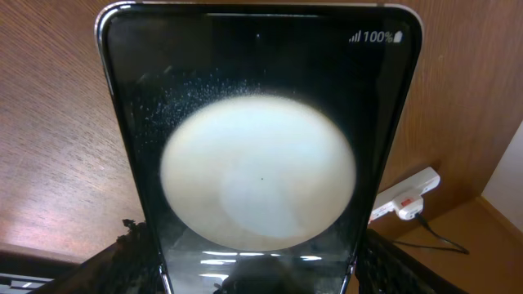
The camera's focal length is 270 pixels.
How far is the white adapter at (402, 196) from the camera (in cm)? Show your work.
True size ≈ 6.7 cm
Endpoints: (396, 184), (413, 216)
Size in the image = √((413 − 396)² + (216 − 184)²) = 36 px
Depth = focal length × true size ÷ size in the image = 270 × 6.7 ÷ 36 = 50.2 cm
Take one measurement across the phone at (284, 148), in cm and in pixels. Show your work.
True size ≈ 7.1 cm
Endpoints: (125, 147), (388, 149)
Size in the image = √((388 − 125)² + (149 − 147)²) = 263 px
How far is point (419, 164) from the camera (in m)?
0.495
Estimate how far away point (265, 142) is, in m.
0.070
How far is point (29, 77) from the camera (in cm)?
18.4
